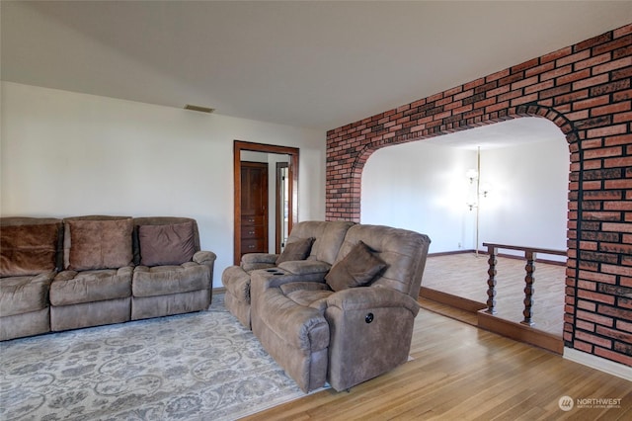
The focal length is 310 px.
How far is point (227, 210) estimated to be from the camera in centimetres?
451

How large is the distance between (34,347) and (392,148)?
18.7ft

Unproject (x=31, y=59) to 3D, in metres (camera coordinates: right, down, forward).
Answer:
(-2.55, -1.35, 2.76)

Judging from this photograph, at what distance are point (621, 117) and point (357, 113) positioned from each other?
2.74 meters

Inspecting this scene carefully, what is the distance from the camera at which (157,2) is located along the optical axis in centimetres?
194

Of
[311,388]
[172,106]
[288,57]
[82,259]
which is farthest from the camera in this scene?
[172,106]

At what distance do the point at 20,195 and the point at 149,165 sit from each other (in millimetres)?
1298

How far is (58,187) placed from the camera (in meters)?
3.50

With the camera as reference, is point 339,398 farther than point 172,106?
No

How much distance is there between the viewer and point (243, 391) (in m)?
1.98

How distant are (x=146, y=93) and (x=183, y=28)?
1665 millimetres

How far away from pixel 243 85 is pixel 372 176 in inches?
129

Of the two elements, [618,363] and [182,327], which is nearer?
[618,363]

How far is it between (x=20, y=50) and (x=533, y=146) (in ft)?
25.4

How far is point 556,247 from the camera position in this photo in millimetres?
5910

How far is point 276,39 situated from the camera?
2.36m

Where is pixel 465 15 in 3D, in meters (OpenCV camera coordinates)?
(0.99, -1.29, 2.04)

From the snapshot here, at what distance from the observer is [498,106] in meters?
2.88

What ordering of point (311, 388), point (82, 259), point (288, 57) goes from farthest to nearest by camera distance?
1. point (82, 259)
2. point (288, 57)
3. point (311, 388)

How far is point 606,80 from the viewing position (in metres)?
2.21

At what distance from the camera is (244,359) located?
7.82ft

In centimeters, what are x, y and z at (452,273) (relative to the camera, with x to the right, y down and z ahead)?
(221, 101, 498)
